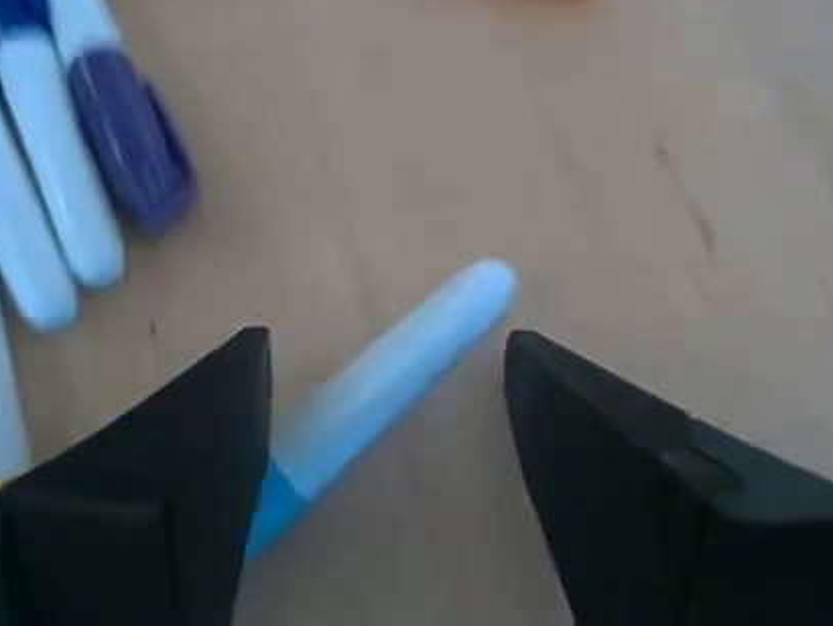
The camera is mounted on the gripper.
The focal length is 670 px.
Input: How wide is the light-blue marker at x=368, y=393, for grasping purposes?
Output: It measures about 0.5 inches.
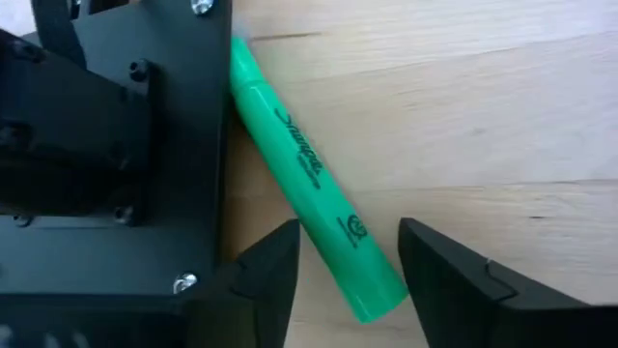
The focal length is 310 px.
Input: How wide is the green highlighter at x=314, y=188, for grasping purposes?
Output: It measures about 0.7 inches.
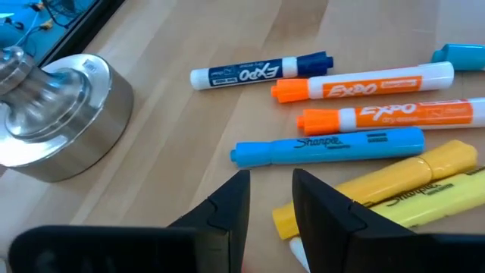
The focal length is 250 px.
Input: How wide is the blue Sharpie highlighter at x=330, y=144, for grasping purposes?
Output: It measures about 0.7 inches.
